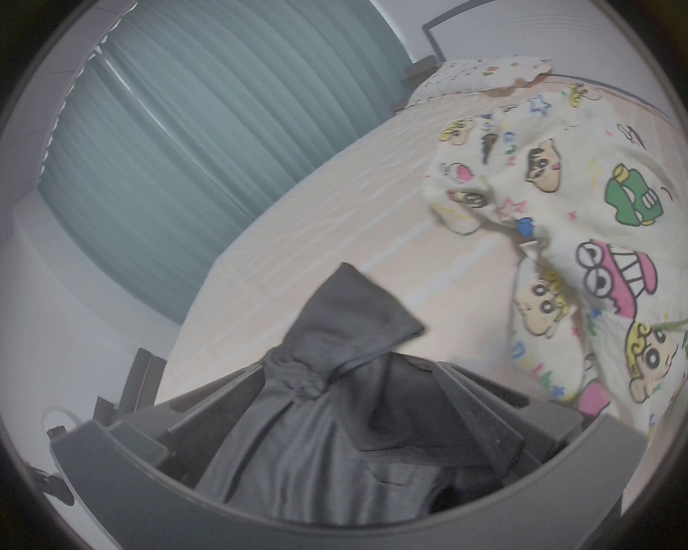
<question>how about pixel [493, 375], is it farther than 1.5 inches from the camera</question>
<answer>Yep.</answer>
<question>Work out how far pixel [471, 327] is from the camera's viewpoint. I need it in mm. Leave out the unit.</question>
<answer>120</answer>
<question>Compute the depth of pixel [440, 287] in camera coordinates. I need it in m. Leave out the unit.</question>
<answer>0.154</answer>
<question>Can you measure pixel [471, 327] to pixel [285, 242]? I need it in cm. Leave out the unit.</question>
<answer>42.2</answer>
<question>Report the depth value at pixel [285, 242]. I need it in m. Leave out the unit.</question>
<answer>0.445</answer>
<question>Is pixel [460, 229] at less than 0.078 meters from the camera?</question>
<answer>Nope.</answer>
